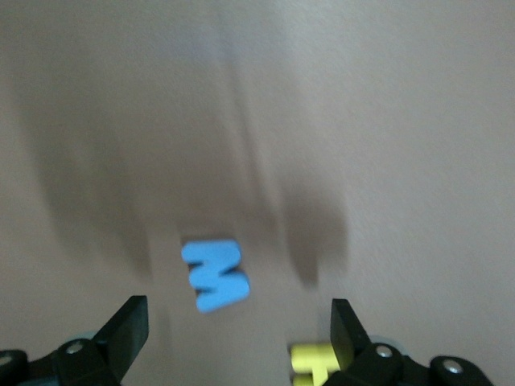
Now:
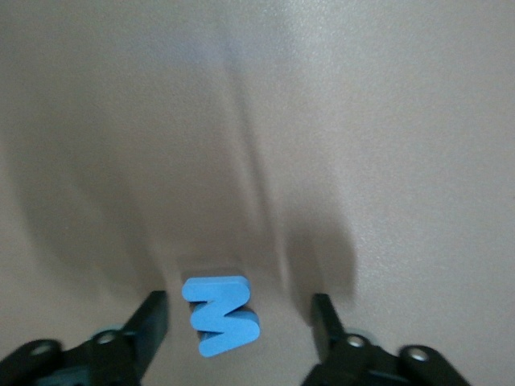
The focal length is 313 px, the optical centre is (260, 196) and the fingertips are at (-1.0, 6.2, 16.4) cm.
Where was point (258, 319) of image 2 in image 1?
[248, 279]
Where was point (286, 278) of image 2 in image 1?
[276, 244]
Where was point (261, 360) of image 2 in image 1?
[250, 316]
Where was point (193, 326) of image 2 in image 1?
[191, 285]
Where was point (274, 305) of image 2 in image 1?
[263, 266]
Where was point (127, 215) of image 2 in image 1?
[130, 185]
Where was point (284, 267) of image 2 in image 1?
[274, 234]
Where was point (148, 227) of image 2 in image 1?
[150, 196]
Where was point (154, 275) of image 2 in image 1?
[155, 239]
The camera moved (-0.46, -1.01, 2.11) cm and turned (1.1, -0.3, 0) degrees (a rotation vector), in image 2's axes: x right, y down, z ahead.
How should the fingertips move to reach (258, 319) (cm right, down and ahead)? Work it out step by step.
Match in image 1: (248, 279)
Lens distortion: small
Corrected for the turn = (248, 279) rotated by (-1.1, 0.3, 0) degrees = (250, 285)
Shift in y = 285 - 319 = -34 px
Pixels from centre = 285 - 196 = 89 px
Depth = (focal length * move down - pixels from centre * move ahead) / shift = (313 * (-1.01) - 89 * 2.11) / (-34) = (-316.13 - 187.79) / (-34) = -503.92 / (-34) = 14.8 cm
Right of the camera = (x - centre x) * depth / focal length = (258 - 260) * 14.8 / 313 = -0.1 cm
Down from the camera = (y - centre y) * depth / focal length = (319 - 196) * 14.8 / 313 = 5.8 cm
From the fingertips = (right, down, depth) - fingertips = (-0.1, 5.8, 14.8) - (-1.0, 6.2, 16.4) = (0.9, -0.4, -1.6) cm
Between the fingers? yes
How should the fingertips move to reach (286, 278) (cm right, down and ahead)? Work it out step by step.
Match in image 1: (276, 244)
Lens distortion: small
Corrected for the turn = (276, 244) rotated by (-1.1, 0.3, 0) degrees = (278, 250)
Shift in y = 250 - 278 = -28 px
Pixels from centre = 250 - 196 = 54 px
Depth = (focal length * move down - pixels from centre * move ahead) / shift = (313 * (-1.01) - 54 * 2.11) / (-28) = (-316.13 - 113.94) / (-28) = -430.07 / (-28) = 15.4 cm
Right of the camera = (x - centre x) * depth / focal length = (286 - 260) * 15.4 / 313 = 1.3 cm
Down from the camera = (y - centre y) * depth / focal length = (278 - 196) * 15.4 / 313 = 4.0 cm
From the fingertips = (right, down, depth) - fingertips = (1.3, 4.0, 15.4) - (-1.0, 6.2, 16.4) = (2.3, -2.2, -1.0) cm
Between the fingers? no
